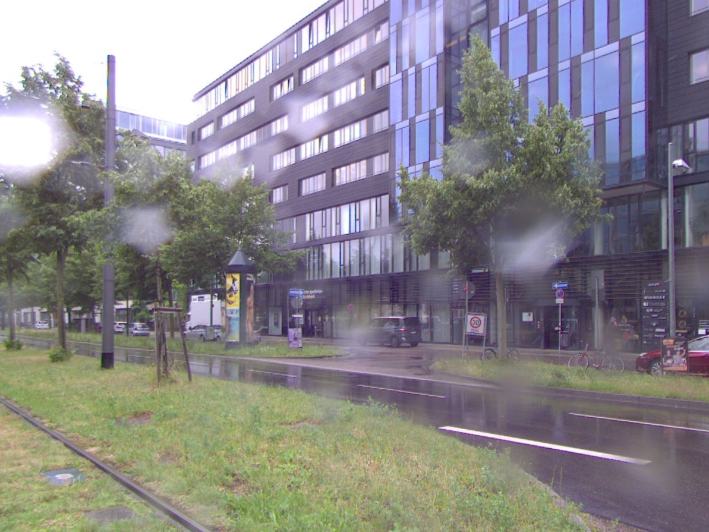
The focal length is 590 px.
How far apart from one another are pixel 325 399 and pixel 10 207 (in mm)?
15678

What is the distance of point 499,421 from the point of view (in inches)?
784

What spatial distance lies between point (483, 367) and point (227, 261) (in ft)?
57.3

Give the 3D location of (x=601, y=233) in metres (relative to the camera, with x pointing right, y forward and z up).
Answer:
(13.47, 32.03, 1.68)

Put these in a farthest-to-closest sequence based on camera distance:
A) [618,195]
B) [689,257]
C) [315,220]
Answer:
1. [315,220]
2. [618,195]
3. [689,257]

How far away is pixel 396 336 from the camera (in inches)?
1440

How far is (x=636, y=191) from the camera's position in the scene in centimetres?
3023

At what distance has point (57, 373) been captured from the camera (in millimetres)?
15304

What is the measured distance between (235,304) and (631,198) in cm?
2241

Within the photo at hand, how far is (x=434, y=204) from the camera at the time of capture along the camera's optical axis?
18.8m

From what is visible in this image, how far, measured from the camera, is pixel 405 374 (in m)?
18.0

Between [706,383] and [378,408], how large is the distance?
27.7 ft

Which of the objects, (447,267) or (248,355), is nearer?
(447,267)

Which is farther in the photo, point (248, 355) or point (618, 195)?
point (618, 195)

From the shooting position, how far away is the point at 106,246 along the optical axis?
46.1ft

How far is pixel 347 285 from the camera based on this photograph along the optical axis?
160 feet

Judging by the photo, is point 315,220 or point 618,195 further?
point 315,220

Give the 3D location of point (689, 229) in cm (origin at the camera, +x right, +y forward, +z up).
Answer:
(1659, 2903, 173)

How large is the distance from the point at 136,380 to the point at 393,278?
3157 cm

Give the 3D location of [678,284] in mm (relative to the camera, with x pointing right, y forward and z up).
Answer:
(15750, 28246, -878)

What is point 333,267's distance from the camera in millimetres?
50573

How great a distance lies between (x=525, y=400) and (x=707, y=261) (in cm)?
1737

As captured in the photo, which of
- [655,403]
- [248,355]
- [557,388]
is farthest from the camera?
[248,355]
